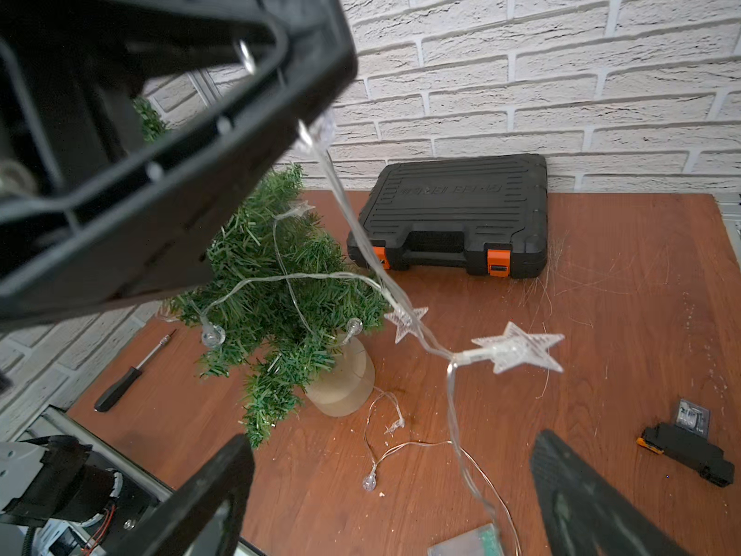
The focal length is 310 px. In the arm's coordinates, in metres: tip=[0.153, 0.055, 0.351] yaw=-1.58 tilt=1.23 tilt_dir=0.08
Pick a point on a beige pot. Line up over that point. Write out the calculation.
Beige pot: pixel (340, 390)
Where the gripper would land: (474, 552)
Gap right in the picture ≈ -0.158 m
Gap up in the picture ≈ 0.164 m
Picture right, in the arm's axes = (cos(yaw), sin(yaw)) = (cos(-1.58), sin(-1.58)) = (-0.009, -1.000)
Picture up, in the arm's axes = (-sin(yaw), cos(yaw)) = (1.000, -0.009)
Move = gap right × picture right + gap up × picture up = -0.158 × (-0.009, -1.000) + 0.164 × (1.000, -0.009) = (0.165, 0.157) m
New position = tip + move = (0.153, 0.055) + (0.165, 0.157) = (0.318, 0.212) m
Length of the move = √(0.165² + 0.157²) = 0.228 m
Lined up before the move (within 0.02 m)? 0.228 ≥ 0.02, so no
